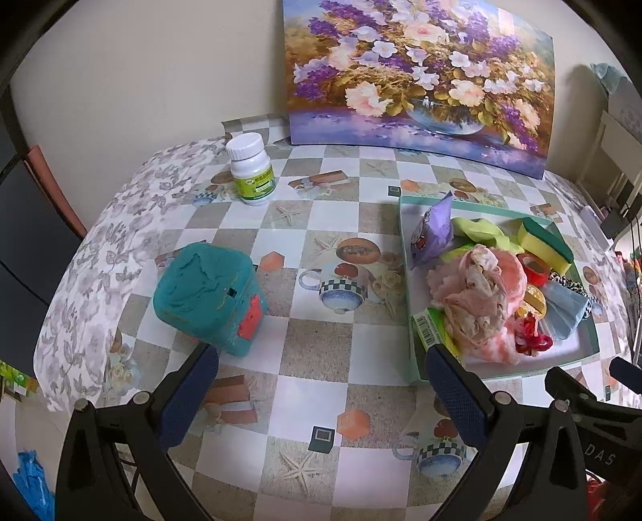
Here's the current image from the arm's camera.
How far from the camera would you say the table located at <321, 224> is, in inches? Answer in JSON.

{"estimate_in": 12.7}

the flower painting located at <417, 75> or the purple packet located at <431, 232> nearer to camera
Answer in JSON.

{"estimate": "purple packet"}

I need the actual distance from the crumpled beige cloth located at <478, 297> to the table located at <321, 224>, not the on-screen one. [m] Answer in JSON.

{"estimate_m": 0.214}

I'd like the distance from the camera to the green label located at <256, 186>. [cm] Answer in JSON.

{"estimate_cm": 32.2}

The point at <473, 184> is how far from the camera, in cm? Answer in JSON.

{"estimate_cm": 35.5}

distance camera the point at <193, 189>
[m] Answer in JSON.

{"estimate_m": 0.406}

